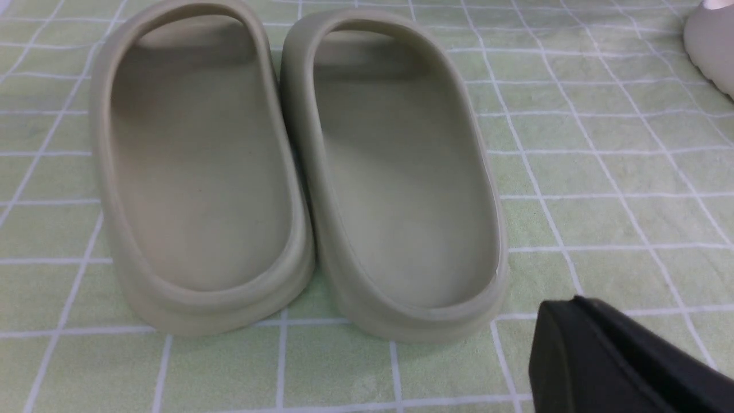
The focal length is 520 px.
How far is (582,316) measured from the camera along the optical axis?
0.348 feet

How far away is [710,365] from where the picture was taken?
22.9 centimetres

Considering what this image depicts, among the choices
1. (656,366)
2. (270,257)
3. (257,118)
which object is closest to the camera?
(656,366)

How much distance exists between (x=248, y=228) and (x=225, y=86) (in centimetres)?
10.4

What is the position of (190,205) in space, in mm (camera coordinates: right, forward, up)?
(-84, 244, 3)

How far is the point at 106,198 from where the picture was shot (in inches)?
8.82

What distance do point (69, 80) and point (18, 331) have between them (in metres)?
0.189

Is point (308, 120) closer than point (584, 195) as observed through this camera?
Yes

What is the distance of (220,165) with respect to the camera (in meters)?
0.261

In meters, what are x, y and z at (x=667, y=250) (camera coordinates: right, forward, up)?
(0.157, 0.275, -0.020)

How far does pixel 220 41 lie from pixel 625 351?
0.292m

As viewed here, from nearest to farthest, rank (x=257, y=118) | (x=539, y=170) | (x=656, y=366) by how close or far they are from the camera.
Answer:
1. (x=656, y=366)
2. (x=257, y=118)
3. (x=539, y=170)

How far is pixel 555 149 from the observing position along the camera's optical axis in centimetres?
32.7

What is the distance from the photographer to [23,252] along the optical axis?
0.243m

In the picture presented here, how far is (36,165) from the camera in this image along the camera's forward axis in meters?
0.282

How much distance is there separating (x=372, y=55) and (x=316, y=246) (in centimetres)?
14.3

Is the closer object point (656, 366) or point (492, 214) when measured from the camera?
point (656, 366)

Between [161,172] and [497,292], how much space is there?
170 millimetres

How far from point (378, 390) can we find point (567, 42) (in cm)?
33.9

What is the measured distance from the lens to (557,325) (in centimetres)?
10.2

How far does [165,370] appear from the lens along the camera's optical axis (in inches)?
8.22

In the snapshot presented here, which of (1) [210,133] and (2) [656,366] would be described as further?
(1) [210,133]

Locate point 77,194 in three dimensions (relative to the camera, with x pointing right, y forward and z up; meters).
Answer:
(-0.151, 0.270, 0.009)
